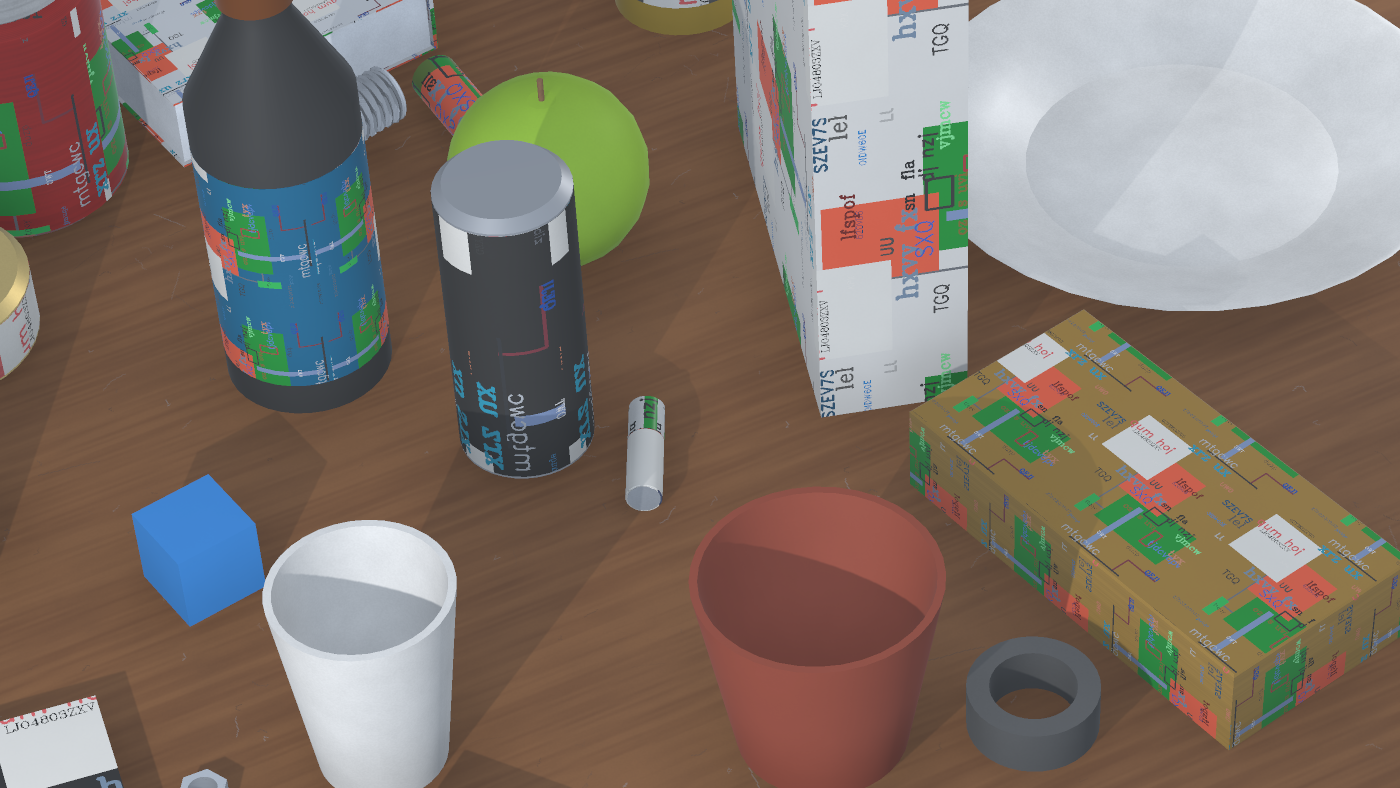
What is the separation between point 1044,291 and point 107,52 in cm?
39.8

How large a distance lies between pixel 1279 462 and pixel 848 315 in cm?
17.5

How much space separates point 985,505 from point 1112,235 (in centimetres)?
18.3

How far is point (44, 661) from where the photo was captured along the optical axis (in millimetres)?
1507

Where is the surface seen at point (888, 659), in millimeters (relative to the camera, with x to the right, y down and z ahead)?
(65, 91, 1382)

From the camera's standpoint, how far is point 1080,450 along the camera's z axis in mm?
1506

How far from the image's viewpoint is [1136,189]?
1667 mm

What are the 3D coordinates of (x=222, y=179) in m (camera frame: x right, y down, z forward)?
(-0.180, -0.081, 1.520)

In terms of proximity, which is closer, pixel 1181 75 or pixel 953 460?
pixel 953 460

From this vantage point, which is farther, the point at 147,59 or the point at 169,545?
the point at 147,59

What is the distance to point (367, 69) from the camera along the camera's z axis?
1.746 metres

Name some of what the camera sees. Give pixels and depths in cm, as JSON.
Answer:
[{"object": "box", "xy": [1158, 526], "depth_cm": 147.6}, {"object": "plate", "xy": [1184, 147], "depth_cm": 168.5}]

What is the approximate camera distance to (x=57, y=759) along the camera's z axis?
57.07 inches

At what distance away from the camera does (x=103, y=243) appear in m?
1.677

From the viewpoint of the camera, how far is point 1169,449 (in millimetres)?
1504

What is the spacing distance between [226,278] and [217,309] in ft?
0.112

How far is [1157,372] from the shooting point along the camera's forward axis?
153.5cm

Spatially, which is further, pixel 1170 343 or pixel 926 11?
pixel 1170 343
